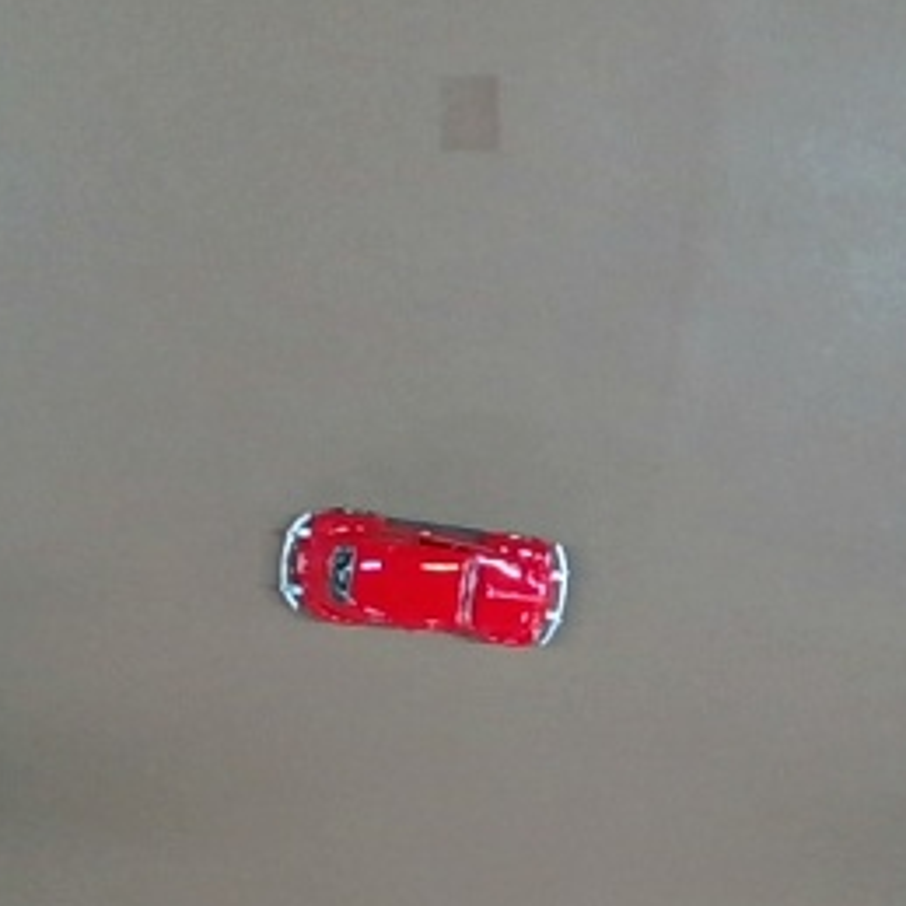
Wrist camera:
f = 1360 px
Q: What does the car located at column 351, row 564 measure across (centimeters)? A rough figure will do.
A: 4 cm
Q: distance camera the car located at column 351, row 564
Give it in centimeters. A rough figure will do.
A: 54 cm
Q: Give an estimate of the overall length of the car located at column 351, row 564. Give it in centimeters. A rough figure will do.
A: 12 cm
